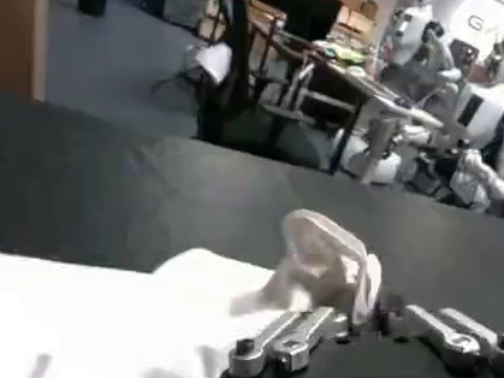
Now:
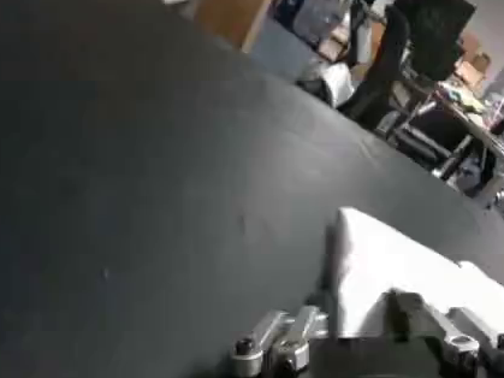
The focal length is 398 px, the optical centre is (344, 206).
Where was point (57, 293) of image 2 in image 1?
out of view
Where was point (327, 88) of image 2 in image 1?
[209, 74]
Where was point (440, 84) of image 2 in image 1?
[316, 44]
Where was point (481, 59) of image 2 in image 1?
[368, 5]
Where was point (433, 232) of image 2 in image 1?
[198, 228]
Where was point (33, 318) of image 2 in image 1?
out of view
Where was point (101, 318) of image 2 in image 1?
out of view
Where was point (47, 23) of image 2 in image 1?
out of view
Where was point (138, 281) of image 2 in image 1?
out of view
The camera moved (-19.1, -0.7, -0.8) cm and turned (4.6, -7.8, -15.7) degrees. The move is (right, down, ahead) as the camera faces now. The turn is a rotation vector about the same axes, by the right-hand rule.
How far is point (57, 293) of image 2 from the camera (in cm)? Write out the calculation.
Match in image 1: out of view, so can't triangulate
Depth by eye ≈ 15.1 cm
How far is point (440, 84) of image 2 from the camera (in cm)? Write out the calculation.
Match in image 1: (316, 44)
Lens distortion: small
Without the rotation = (316, 44) rotated by (-4.6, 7.8, 15.7) degrees = (409, 85)
Parallax in x = 409 - 440 = -31 px
Pixels from centre = 409 - 344 = 65 px
Depth = (focal length × move right - pixels from centre × move ahead) / parallax = (398 × (-19.1) - 65 × (-0.8)) / (-31) = (-7601.8 - (-52)) / (-31) = -7549.8 / (-31) = 243.5 cm
